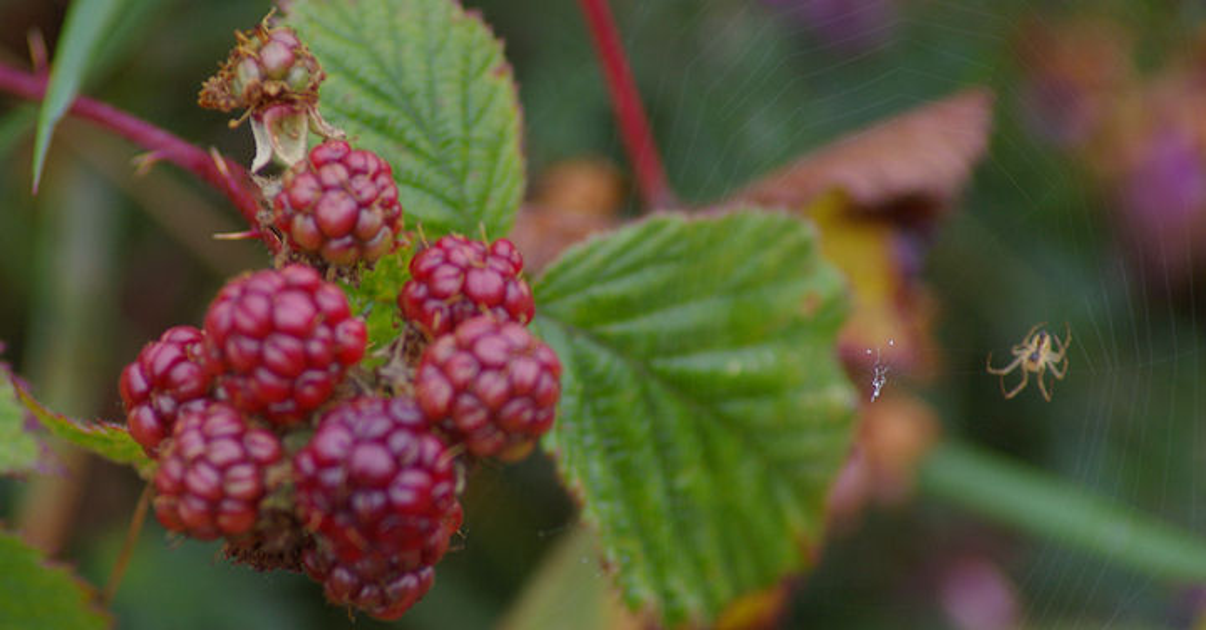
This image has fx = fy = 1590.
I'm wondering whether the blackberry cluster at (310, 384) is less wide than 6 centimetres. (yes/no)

yes

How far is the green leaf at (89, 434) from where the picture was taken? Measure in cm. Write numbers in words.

fifteen centimetres

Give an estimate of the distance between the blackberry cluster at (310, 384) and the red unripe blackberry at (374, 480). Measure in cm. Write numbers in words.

one centimetre

